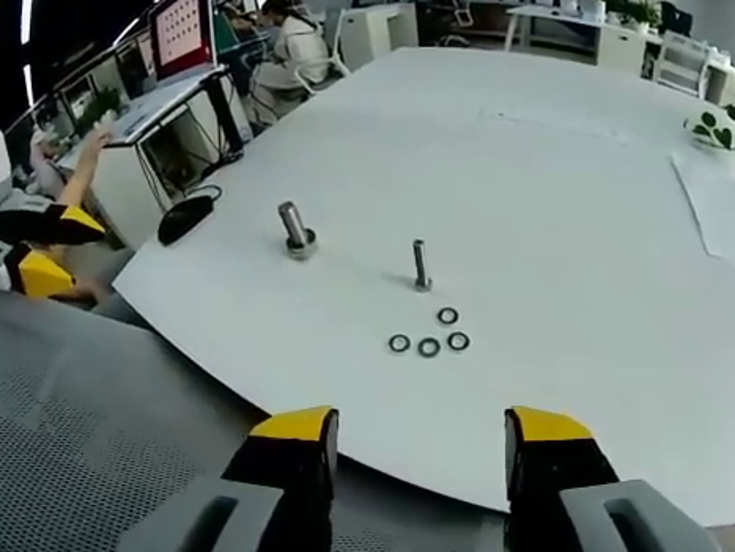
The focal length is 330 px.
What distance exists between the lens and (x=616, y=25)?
1.807 m

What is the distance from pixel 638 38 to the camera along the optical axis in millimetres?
1634

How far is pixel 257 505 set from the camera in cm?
5.7

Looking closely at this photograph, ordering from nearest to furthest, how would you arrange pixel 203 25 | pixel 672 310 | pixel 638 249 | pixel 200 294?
pixel 672 310 → pixel 638 249 → pixel 200 294 → pixel 203 25

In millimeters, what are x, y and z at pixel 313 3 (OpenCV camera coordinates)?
(-918, -3915, 3549)

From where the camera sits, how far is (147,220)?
1.511 m

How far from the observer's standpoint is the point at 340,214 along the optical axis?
0.419 m

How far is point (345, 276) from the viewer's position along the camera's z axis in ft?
1.152

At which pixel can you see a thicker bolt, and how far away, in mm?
(296, 230), 355 mm

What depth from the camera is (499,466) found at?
0.200m

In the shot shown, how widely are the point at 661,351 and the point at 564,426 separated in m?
0.253

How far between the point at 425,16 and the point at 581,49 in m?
2.297

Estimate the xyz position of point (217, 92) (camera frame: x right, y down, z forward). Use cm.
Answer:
(-33.1, -38.4, 57.4)

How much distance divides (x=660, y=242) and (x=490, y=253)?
8.95 inches

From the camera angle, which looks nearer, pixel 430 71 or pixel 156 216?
pixel 430 71

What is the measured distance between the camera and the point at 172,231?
0.472 meters

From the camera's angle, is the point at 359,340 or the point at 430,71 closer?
the point at 359,340

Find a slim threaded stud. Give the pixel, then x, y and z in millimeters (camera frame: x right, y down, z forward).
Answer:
[421,268], at (49, -7, 301)

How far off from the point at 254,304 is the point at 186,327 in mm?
98
